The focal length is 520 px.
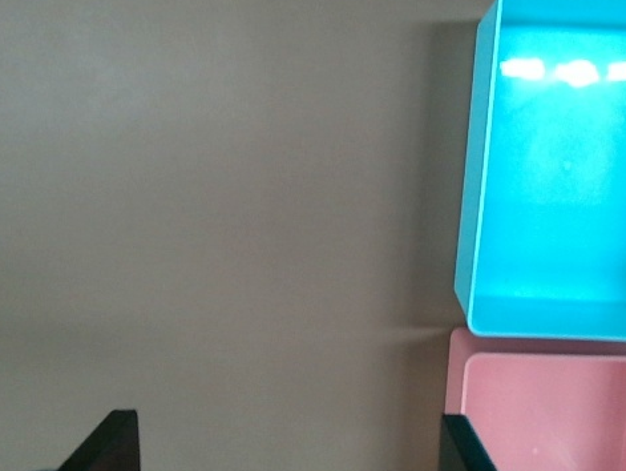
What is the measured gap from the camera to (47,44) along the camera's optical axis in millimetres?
550

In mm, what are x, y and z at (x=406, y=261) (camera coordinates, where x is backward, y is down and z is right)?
(-575, 29, 105)

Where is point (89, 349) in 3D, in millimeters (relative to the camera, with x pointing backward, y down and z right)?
(-604, 133, -260)

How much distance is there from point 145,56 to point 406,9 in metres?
0.279

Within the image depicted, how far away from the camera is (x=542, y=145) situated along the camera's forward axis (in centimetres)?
55.2

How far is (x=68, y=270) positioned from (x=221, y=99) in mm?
261

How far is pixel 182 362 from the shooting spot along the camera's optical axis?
603 mm

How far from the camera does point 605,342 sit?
20.55 inches

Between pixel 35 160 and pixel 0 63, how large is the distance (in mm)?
107

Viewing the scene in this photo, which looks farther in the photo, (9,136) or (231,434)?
(231,434)

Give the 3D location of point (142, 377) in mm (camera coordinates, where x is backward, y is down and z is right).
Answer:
(-607, 166, -199)

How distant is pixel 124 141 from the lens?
0.564 m

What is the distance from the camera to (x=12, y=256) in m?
0.589

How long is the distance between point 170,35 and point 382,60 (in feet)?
0.736

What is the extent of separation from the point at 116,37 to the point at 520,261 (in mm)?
502

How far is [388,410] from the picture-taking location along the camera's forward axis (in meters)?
0.604

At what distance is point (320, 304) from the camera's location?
586 mm

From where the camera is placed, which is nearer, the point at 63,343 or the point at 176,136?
the point at 176,136

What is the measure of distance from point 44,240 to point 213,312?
206mm

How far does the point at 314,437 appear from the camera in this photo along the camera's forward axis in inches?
24.12
